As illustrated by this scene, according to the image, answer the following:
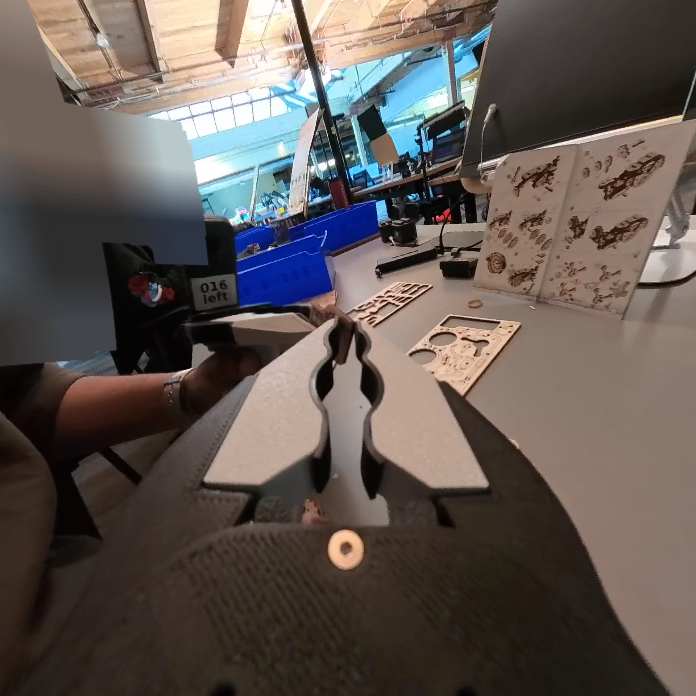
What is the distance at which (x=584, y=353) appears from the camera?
26.5cm

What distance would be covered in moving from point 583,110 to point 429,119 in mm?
2078

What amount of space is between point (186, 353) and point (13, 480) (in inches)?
40.97

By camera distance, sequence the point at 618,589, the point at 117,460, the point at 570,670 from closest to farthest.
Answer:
the point at 570,670 < the point at 618,589 < the point at 117,460

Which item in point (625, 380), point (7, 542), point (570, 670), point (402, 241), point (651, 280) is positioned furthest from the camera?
point (402, 241)

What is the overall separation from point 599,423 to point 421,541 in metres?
0.225

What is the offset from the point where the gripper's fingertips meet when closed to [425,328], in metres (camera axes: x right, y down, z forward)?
(0.103, -0.011, 0.237)

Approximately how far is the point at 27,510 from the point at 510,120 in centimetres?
62.6

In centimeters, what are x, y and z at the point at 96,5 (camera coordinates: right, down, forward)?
(-283.8, -386.1, 329.7)

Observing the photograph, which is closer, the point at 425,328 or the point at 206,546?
the point at 206,546

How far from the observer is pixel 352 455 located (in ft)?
0.812

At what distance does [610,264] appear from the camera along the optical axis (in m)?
0.290

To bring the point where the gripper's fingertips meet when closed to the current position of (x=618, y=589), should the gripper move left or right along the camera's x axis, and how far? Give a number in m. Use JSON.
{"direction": "right", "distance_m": 0.124}

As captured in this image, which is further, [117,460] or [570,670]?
[117,460]

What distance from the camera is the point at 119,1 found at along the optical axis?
3350 mm

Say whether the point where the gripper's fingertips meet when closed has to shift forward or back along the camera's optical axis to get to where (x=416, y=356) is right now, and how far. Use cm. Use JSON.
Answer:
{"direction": "forward", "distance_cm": 19.1}

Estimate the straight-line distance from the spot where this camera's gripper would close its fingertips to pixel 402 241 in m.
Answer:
0.737

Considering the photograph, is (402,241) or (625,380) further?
(402,241)

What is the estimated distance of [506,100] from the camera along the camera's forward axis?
38.5cm

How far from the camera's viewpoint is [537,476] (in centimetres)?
6.6

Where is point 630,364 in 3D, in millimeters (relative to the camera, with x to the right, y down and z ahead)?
(232, 13, 240)

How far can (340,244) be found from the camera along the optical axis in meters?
1.014

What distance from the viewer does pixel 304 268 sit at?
59.7cm

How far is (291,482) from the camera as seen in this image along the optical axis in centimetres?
6.7

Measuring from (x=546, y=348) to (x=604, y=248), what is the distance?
11.9cm

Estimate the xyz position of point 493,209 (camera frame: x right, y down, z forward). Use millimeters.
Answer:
(187, -178, 374)

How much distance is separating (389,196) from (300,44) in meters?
4.442
